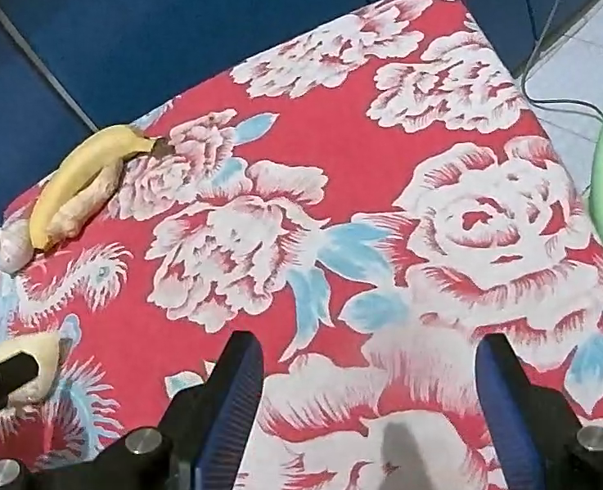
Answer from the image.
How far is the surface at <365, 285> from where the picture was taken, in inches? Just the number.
9.1
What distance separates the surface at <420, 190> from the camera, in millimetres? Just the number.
249
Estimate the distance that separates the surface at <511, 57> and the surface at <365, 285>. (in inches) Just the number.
38.1
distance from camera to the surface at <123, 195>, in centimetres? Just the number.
40.6
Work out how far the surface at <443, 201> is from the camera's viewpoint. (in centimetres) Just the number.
23.7
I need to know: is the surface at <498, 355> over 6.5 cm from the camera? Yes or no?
Yes
